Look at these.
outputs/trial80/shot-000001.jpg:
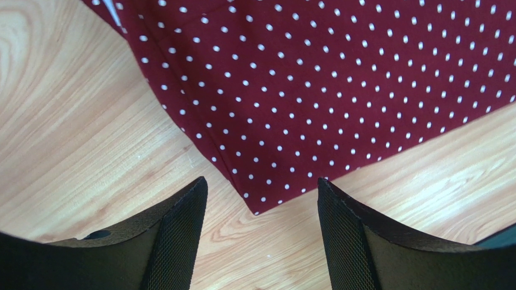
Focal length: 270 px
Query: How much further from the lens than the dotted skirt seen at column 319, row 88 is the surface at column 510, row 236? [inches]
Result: 3.2
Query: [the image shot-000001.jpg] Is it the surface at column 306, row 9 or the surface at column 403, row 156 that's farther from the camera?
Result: surface at column 403, row 156
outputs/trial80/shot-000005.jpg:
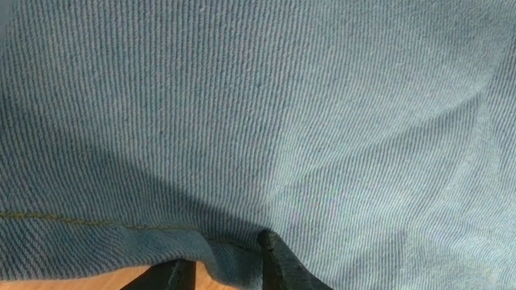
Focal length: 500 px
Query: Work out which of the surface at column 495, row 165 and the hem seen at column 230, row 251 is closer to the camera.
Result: hem seen at column 230, row 251
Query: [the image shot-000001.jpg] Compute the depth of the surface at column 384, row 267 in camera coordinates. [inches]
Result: 2.6
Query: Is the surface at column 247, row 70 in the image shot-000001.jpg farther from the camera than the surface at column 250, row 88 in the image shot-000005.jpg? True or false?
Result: True.
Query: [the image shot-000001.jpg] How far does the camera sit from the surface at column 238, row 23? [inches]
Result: 6.5
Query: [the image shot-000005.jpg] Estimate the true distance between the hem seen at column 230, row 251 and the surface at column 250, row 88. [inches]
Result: 2.1
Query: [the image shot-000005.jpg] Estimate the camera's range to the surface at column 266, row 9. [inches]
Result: 4.8
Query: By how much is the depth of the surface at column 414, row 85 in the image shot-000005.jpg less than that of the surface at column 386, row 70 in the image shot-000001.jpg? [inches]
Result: 1.5
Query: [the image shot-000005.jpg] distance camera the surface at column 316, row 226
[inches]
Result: 6.3
